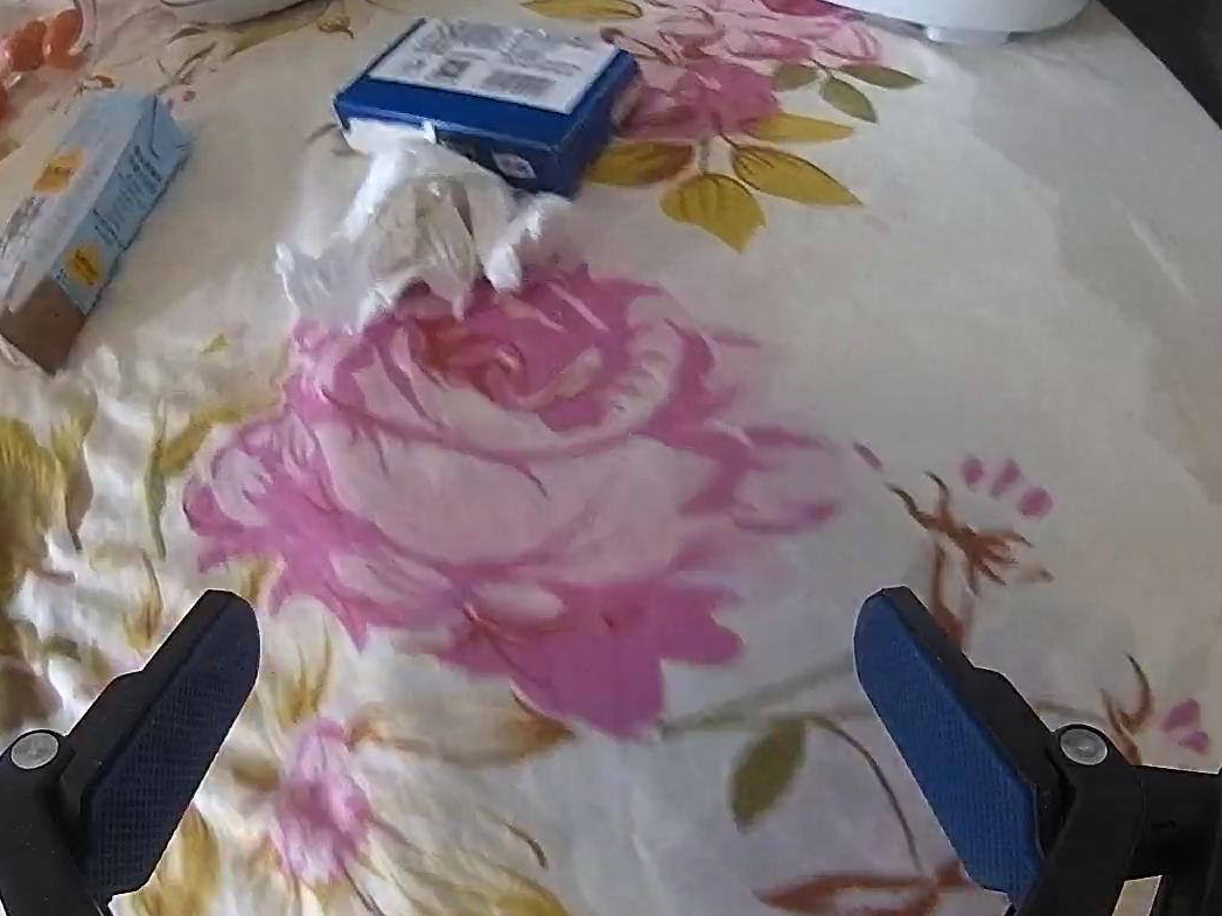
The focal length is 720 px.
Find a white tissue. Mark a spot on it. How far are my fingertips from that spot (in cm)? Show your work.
Where the fingertips would meet: pixel (565, 589), depth ≈ 12.9 cm
White tissue: pixel (427, 215), depth ≈ 18.9 cm
Forward = object depth - fingertip depth = 18.9 - 12.9 = 6.0 cm
Right of the fingertips ≈ -3.7 cm
Down from the fingertips ≈ -8.4 cm
Total distance = sqrt(forward^2 + right^2 + down^2) = sqrt(6.0^2 + (-3.7)^2 + (-8.4)^2) = 11.0 cm
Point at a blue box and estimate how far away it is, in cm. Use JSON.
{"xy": [518, 99], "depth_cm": 21.3}
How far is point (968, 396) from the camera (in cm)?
17.0
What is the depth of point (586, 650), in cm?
15.6
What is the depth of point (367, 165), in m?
0.243
